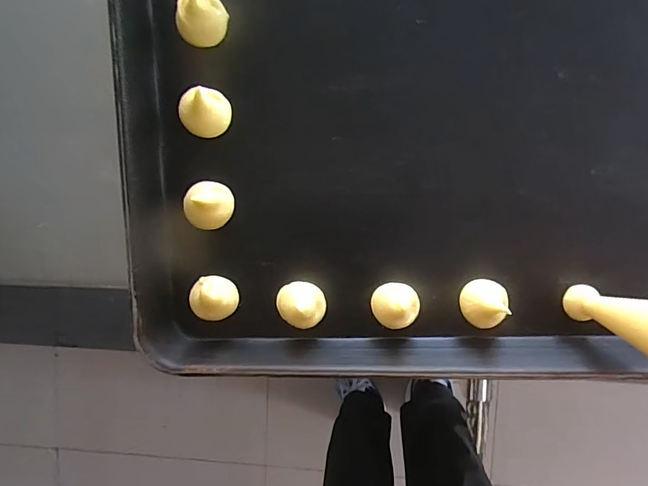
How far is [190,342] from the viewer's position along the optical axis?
0.883 feet

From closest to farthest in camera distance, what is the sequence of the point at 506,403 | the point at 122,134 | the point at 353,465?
the point at 122,134 → the point at 353,465 → the point at 506,403

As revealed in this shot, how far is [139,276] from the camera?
0.830 feet

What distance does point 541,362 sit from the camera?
246 millimetres

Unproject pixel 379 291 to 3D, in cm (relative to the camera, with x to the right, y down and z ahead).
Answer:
(3.5, 3.0, 26.1)

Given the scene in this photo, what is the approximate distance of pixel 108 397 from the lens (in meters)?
1.267

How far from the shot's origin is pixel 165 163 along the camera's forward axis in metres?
0.267

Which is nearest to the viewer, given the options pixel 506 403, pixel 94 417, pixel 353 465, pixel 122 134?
pixel 122 134

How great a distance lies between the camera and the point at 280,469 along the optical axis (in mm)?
1170

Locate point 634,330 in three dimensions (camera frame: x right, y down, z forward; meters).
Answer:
(0.158, 0.045, 0.212)

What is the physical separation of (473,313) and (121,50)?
10.19 inches

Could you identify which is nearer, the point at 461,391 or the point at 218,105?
the point at 218,105

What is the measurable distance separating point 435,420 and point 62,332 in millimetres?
1015

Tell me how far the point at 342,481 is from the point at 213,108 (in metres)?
0.778

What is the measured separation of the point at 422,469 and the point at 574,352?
2.122 ft

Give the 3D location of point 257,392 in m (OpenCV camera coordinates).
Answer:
(-0.185, 0.417, 1.155)

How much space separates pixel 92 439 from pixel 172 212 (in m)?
1.293

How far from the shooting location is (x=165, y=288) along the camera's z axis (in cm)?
27.1

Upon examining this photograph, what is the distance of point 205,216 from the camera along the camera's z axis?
0.257m

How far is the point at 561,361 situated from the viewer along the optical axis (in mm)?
245

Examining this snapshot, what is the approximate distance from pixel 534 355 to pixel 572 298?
0.041 m

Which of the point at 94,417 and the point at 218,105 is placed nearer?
the point at 218,105

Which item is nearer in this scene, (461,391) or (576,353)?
(576,353)
